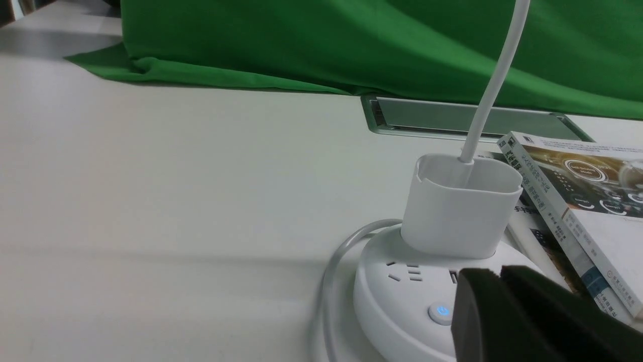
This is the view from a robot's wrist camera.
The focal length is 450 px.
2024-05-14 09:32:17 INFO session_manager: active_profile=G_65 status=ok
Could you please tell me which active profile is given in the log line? The active profile in the log line is G_65.
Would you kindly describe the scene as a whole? A pale tabletop fills much of the view, with green fabric draped along the back. On the right, a rounded white device has a white box-like piece and a cable on top of it, beside some printed boxes or books. A dark shape, probably part of the gripper, reaches in from the lower right corner.
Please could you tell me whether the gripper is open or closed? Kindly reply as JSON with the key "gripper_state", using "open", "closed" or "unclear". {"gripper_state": "unclear"}
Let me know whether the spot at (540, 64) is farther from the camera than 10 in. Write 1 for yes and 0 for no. 1
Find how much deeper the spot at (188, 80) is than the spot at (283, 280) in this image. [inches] 10.5
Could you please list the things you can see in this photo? I can see a green cloth, a white table, a round white device with a button, a white box-shaped piece with a white cable, a shallow tray-like item, some boxes or books, and a dark object at the lower right edge.
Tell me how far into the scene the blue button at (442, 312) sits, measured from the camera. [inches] 10.7
